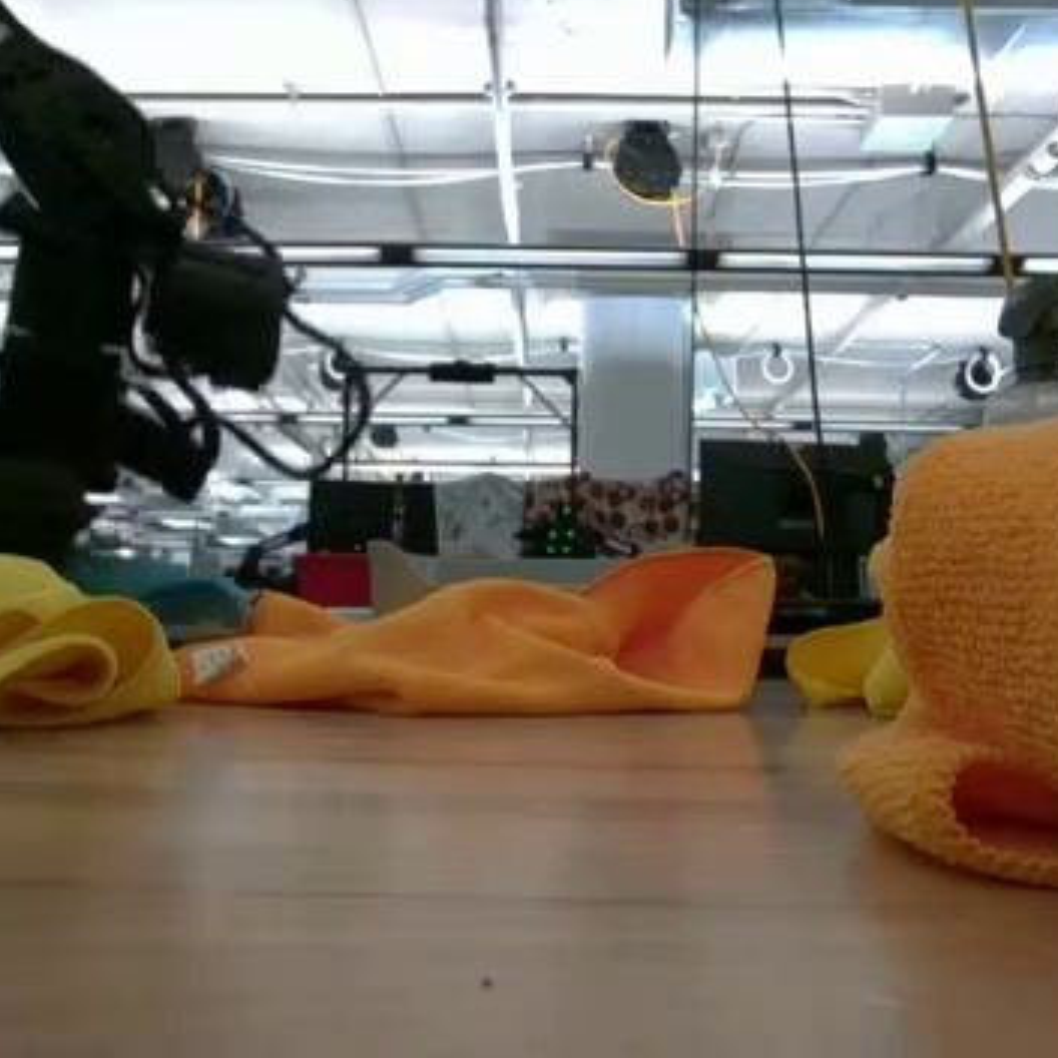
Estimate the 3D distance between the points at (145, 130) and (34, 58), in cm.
5.9
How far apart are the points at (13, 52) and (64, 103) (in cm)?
3.8
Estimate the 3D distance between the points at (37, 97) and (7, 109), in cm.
1.5
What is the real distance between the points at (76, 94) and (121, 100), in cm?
2.1
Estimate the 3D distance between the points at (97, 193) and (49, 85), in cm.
5.3
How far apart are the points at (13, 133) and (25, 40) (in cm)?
4.6
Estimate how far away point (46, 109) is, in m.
0.477
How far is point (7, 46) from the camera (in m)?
0.483
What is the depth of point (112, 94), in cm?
49.4
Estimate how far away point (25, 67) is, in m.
0.479
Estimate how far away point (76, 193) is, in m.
0.494
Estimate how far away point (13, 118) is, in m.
0.476
